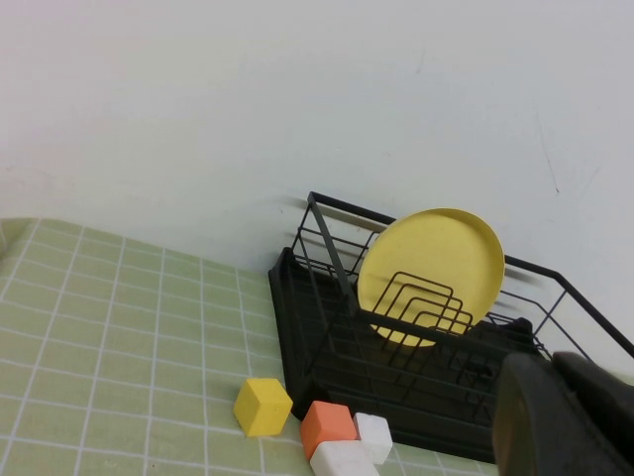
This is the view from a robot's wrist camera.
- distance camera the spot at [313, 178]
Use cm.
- Approximately 81.3 cm.
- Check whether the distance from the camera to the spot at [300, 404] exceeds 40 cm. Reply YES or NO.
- YES
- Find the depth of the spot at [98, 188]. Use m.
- Around 0.770 m.
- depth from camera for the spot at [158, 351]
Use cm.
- I'd estimate 61.6 cm.
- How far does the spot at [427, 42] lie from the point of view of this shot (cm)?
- Depth: 76.0 cm.
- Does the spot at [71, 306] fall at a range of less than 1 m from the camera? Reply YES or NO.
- YES
